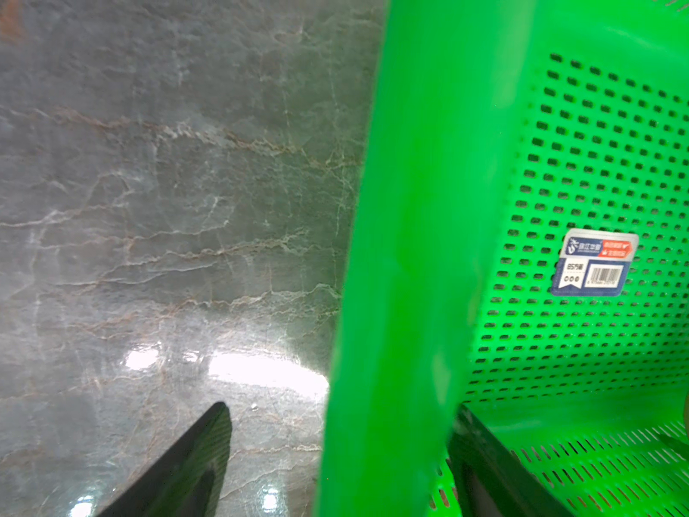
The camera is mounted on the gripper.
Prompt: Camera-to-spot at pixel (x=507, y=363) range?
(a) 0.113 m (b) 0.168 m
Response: (b) 0.168 m

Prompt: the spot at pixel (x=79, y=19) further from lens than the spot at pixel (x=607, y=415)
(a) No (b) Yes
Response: (a) No

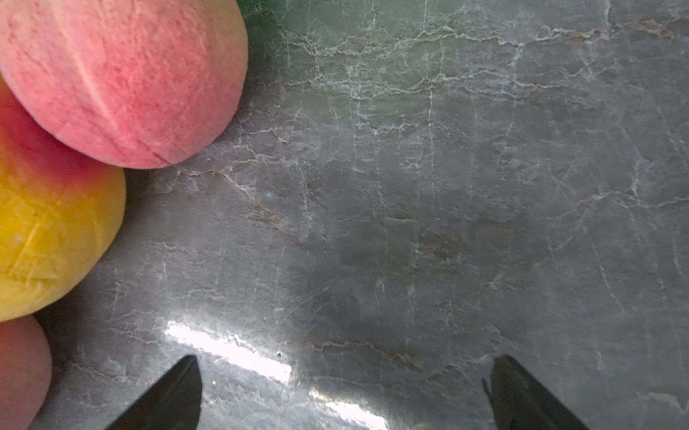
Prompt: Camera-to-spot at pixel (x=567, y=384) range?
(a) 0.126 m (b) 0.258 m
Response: (a) 0.126 m

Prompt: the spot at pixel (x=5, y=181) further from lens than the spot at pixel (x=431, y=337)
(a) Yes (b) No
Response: (b) No

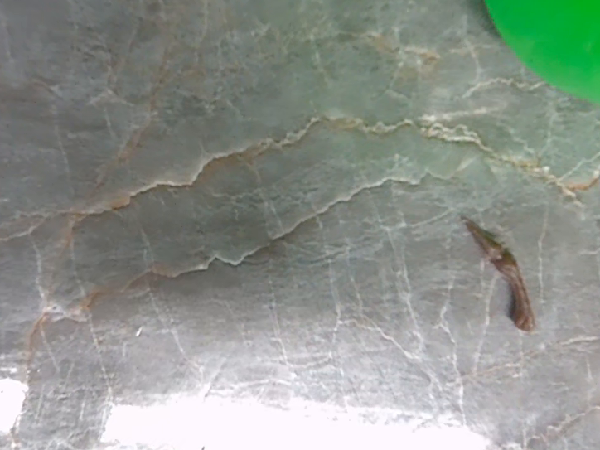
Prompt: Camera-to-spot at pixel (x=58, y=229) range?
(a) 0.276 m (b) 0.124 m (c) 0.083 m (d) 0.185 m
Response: (b) 0.124 m

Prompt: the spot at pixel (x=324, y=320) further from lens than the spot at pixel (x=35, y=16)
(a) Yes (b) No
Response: (a) Yes

